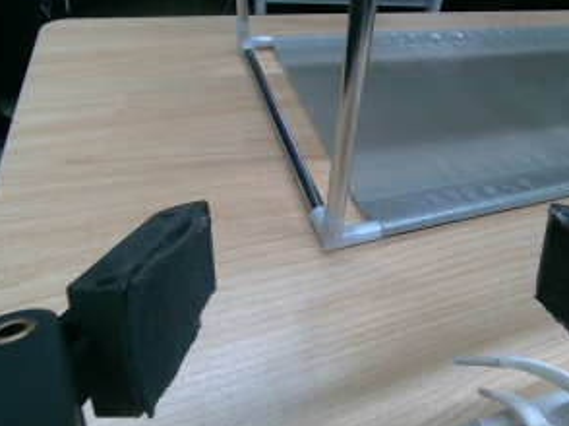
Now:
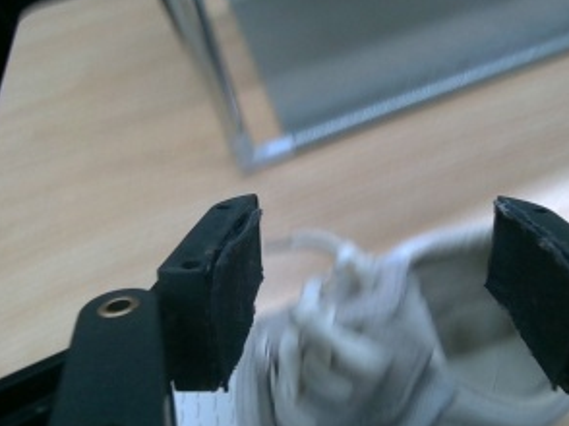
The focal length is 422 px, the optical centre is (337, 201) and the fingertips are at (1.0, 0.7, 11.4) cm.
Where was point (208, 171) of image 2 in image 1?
[282, 238]
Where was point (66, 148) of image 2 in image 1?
[109, 181]
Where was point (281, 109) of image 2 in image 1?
[358, 189]
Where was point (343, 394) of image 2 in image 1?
out of view
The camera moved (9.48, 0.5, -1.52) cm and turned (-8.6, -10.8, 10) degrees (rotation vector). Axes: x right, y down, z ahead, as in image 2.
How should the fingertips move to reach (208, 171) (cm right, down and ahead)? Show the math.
In image 1: (282, 238)
Lens distortion: small
Corrected for the turn = (282, 238) rotated by (8.6, 10.8, -10) degrees = (363, 177)
Disparity in x = 363 - 208 = 155 px
Pixels from centre = 363 - 337 = 26 px
Depth = (focal length * move right - pixels from centre * move ahead) / disparity = (422 * 9.48 - 26 * (-1.52)) / 155 = (4000.56 - (-39.52)) / 155 = 4040.08 / 155 = 26.1 cm
Right of the camera = (x - centre x) * depth / focal length = (208 - 337) * 26.1 / 422 = -8.0 cm
Down from the camera = (y - centre y) * depth / focal length = (171 - 201) * 26.1 / 422 = -1.9 cm
From the fingertips = (right, down, depth) - fingertips = (-8.0, -1.9, 26.1) - (1.0, 0.7, 11.4) = (-9.0, -2.6, 14.7) cm
Between the fingers? no
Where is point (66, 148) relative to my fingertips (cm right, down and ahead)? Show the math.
In image 1: (109, 181)
Lens distortion: small
Corrected for the turn = (109, 181) rotated by (8.6, 10.8, -10) degrees = (196, 152)
Disparity in x = 196 - 66 = 130 px
Pixels from centre = 196 - 337 = -141 px
Depth = (focal length * move right - pixels from centre * move ahead) / disparity = (422 * 9.48 - (-141) * (-1.52)) / 130 = (4000.56 - 214.32) / 130 = 3786.24 / 130 = 29.1 cm
Right of the camera ≈ -18.8 cm
Down from the camera ≈ -3.8 cm
From the fingertips = (right, down, depth) - fingertips = (-18.8, -3.8, 29.1) - (1.0, 0.7, 11.4) = (-19.8, -4.5, 17.7) cm
Between the fingers? no
